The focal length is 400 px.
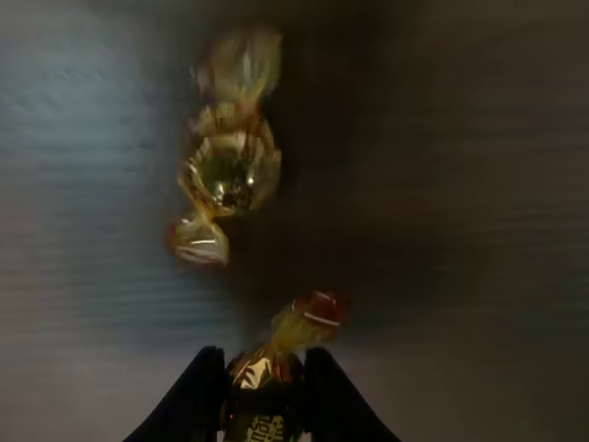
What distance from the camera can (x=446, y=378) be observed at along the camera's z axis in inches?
5.43

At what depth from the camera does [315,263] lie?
117 mm

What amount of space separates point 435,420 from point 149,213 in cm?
12.1

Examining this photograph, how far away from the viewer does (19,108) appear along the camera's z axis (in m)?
0.094

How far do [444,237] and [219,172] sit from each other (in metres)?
0.068

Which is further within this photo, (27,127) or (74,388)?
(74,388)

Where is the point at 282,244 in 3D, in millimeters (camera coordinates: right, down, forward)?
(-3, 7, 114)

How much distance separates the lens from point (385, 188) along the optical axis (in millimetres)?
112

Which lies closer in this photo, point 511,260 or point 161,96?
point 161,96

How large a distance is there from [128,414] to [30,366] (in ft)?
0.112

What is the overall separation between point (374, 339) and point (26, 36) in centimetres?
12.5

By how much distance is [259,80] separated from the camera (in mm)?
94

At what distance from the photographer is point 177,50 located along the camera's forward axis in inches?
3.70

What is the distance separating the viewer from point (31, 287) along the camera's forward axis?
10.9 centimetres

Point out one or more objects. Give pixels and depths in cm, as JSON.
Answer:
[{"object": "gold foil-wrapped candy", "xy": [271, 361], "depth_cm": 8.5}]

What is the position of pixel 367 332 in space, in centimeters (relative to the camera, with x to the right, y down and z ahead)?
(2.3, 3.5, 12.7)

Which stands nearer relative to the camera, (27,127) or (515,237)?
(27,127)

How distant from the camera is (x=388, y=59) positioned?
0.101 m
